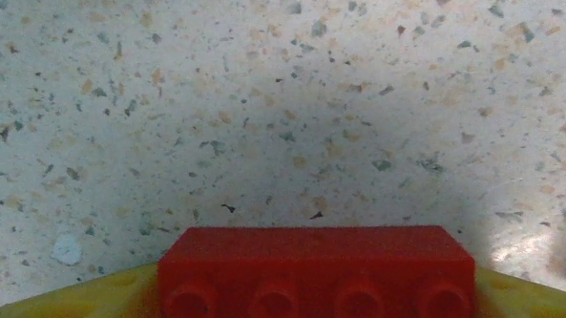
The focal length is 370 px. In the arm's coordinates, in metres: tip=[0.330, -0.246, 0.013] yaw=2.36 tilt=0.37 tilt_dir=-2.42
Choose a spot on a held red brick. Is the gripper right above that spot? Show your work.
Held red brick: at (317, 302)
Going straight down, the gripper lands at: (310, 284)
Gap right in the picture ≈ 0.002 m
Gap up in the picture ≈ 0.005 m, after correcting for the viewing angle (in raw pixels, the point is below the landing spot)
Picture right, in the arm's axes = (cos(yaw), sin(yaw)) = (cos(2.36), sin(2.36)) = (-0.710, 0.704)
Picture up, in the arm's axes = (-sin(yaw), cos(yaw)) = (-0.704, -0.710)
Move = gap right · picture right + gap up · picture up = 0.002 · (-0.710, 0.704) + 0.005 · (-0.704, -0.710) = (-0.005, -0.002) m
Goal = tip + move = (0.330, -0.246) + (-0.005, -0.002) = (0.325, -0.248) m
Length of the move = √((-0.005)² + (-0.002)²) = 0.005 m
Lined up (within 0.02 m)? 0.005 < 0.02, so yes
